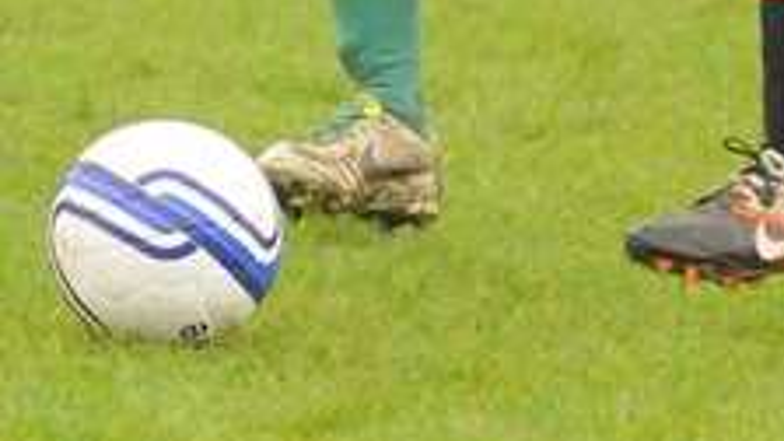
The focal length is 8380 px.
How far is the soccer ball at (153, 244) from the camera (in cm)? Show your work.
Opposite edges: (48, 227), (285, 227)
Physical size ≈ 28.7 cm
Size in the image = 285 - 48 = 237 px
Depth = focal length · physical size / size in the image = 8380 · 28.7 / 237 = 1014.8 cm
